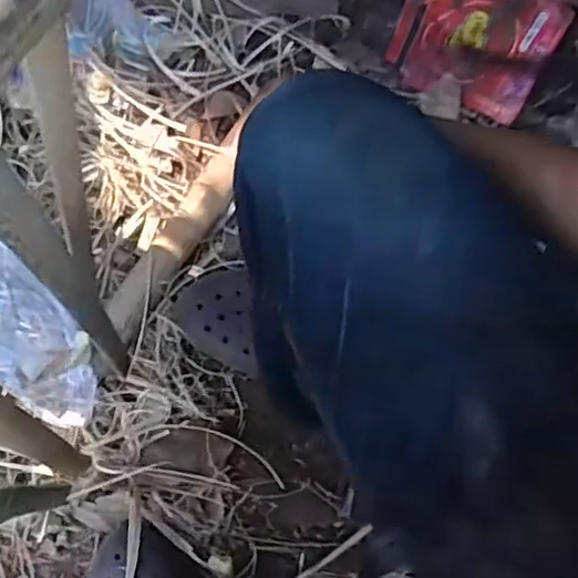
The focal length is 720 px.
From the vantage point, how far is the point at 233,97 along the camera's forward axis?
933 mm

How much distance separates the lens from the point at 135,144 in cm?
87.4

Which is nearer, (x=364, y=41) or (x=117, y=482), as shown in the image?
(x=117, y=482)

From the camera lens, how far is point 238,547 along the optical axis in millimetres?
783

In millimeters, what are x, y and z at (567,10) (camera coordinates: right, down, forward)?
(315, -322, 937)

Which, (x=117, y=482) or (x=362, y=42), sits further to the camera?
(x=362, y=42)

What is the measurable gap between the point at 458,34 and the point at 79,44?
18.36 inches

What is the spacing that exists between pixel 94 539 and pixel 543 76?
2.529 feet

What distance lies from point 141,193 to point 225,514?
389 mm

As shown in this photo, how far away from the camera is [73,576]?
2.456 ft

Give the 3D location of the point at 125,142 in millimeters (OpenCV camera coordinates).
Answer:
(-203, -177, 870)

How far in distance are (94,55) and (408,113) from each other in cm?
58.3

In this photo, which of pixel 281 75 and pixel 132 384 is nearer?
pixel 132 384

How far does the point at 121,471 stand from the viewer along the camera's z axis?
2.488ft

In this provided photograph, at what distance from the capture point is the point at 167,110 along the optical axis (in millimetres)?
913

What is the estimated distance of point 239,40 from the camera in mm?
961

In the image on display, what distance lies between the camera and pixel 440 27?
3.082ft

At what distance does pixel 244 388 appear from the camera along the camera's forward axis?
84.6 centimetres

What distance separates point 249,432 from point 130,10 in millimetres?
558

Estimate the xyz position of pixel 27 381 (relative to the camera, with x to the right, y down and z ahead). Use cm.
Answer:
(-29.1, 10.2, 75.5)

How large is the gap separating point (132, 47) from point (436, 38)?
0.378 metres
